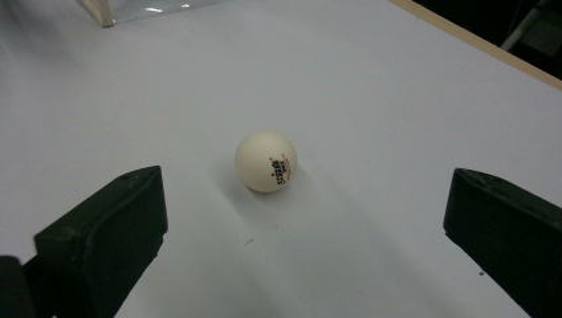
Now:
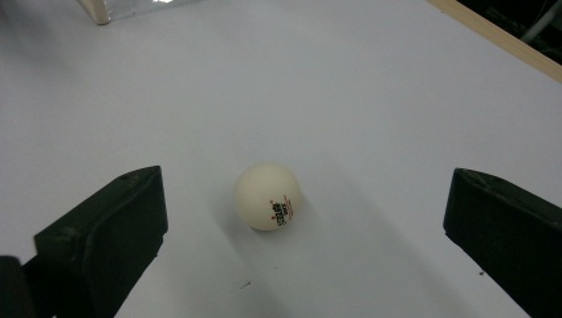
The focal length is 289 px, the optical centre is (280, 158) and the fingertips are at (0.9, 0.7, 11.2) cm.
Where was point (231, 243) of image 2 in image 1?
[233, 205]
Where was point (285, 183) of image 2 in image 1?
[283, 146]
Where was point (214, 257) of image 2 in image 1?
[217, 219]
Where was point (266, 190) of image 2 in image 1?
[266, 150]
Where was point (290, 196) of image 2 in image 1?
[288, 157]
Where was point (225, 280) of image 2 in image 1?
[229, 238]
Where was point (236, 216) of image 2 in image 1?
[237, 183]
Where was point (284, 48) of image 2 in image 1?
[277, 47]
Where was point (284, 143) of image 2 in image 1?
[280, 125]
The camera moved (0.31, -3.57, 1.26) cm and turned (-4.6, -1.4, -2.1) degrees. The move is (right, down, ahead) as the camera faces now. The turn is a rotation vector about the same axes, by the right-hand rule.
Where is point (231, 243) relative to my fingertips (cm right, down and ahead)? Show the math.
Same point in image 1: (233, 205)
Lens distortion: small
Without the rotation = (233, 205) rotated by (4.6, 1.4, 2.1) degrees = (239, 180)
Disparity in y = 180 − 243 = -63 px
Pixels from centre = 180 − 158 = 22 px
Depth = (focal length × move down − pixels from centre × move ahead) / disparity = (289 × (-3.57) − 22 × 1.26) / (-63) = (-1031.73 − 27.72) / (-63) = -1059.45 / (-63) = 16.8 cm
Right of the camera = (x − centre x) × depth / focal length = (231 − 280) × 16.8 / 289 = -2.8 cm
Down from the camera = (y − centre y) × depth / focal length = (243 − 158) × 16.8 / 289 = 4.9 cm
Offset = (right, down, depth) − fingertips = (-2.8, 4.9, 16.8) − (0.9, 0.7, 11.2) = (-3.7, 4.2, 5.6) cm
Would the fingertips close on that exact spot? no
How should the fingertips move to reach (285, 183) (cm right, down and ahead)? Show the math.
Same point in image 1: (283, 146)
Lens distortion: small
Without the rotation = (283, 146) rotated by (4.6, 1.4, 2.1) degrees = (291, 123)
Disparity in y = 123 − 183 = -60 px
Pixels from centre = 123 − 158 = -35 px
Depth = (focal length × move down − pixels from centre × move ahead) / disparity = (289 × (-3.57) − (-35) × 1.26) / (-60) = (-1031.73 − (-44.1)) / (-60) = -987.63 / (-60) = 16.5 cm
Right of the camera = (x − centre x) × depth / focal length = (285 − 280) × 16.5 / 289 = 0.3 cm
Down from the camera = (y − centre y) × depth / focal length = (183 − 158) × 16.5 / 289 = 1.4 cm
Offset = (right, down, depth) − fingertips = (0.3, 1.4, 16.5) − (0.9, 0.7, 11.2) = (-0.6, 0.7, 5.3) cm
Would the fingertips close on that exact spot? no
